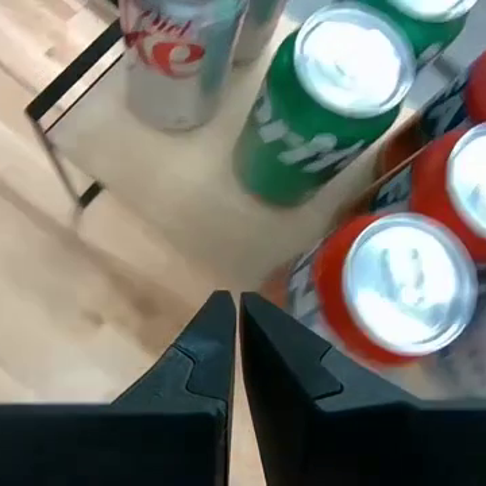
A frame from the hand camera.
Question: Would light from a torch held at the Diet Coke can @ (181, 33) have to travel left or right across the picture to reach the orange can @ (483, 181)?
Answer: right

Question: A lid slides in horizontally and hides the green Sprite can @ (343, 68) only after hiding the Diet Coke can @ (181, 33). From which side of the image does it enter: left or right?
Answer: left

Question: After a horizontal flip of the image, would the green Sprite can @ (343, 68) sit on the left side of the orange can @ (483, 181)?
Answer: no

Question: Treating the picture as a map oriented with south at the top, which is further south: the orange can @ (483, 181) or the Diet Coke can @ (181, 33)?
Answer: the Diet Coke can

Question: Plotting raw top-origin pixel (x, y) centers on a standard y-up chart, which point sits nearer the chart's top, the green Sprite can @ (343, 68) or the orange can @ (483, 181)?
Answer: the orange can

